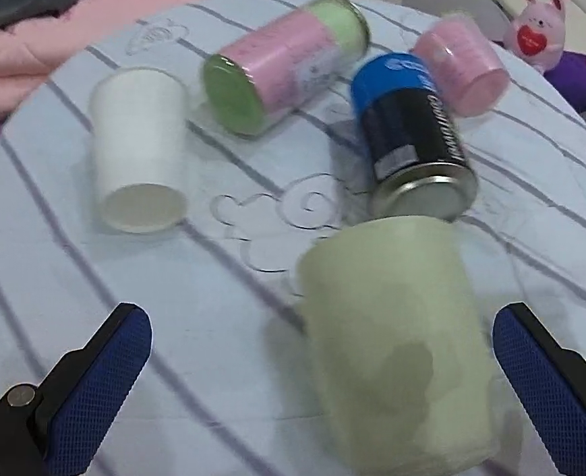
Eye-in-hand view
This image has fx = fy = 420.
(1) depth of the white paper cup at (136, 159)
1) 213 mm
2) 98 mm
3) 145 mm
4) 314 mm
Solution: 1
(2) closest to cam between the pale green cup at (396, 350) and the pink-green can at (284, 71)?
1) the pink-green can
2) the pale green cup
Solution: 2
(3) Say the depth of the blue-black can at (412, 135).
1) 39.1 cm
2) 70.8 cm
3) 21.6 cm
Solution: 3
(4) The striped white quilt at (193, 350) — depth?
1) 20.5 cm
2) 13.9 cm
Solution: 1
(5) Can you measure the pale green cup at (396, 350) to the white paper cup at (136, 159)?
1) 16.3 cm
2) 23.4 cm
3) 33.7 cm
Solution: 1
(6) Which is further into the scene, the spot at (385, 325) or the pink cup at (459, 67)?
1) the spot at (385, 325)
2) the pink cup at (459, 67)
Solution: 2
